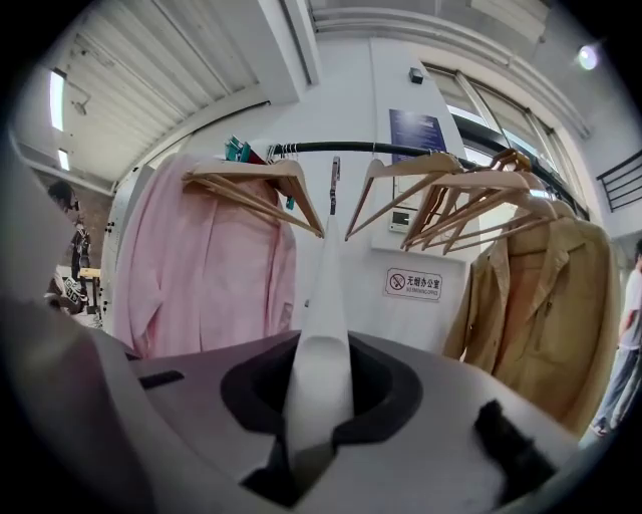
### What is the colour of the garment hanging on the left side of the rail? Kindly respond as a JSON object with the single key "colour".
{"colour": "pink"}

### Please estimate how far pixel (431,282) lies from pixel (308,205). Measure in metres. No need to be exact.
Approximately 0.58 metres

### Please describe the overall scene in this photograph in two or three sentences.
A wide-angle view from a gripper shows garments and wooden hangers on a dark horizontal rail in front of a white wall. A pink garment hangs on the left and a tan jacket on the right, with several empty hangers between them. A no-smoking sign is mounted on the wall, and a person is partly visible at the right edge.

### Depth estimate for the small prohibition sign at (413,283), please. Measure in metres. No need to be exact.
Approximately 0.56 metres

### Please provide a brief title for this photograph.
Gripper Facing a Clothes Rail

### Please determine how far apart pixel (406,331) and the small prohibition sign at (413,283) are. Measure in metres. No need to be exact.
Approximately 0.20 metres

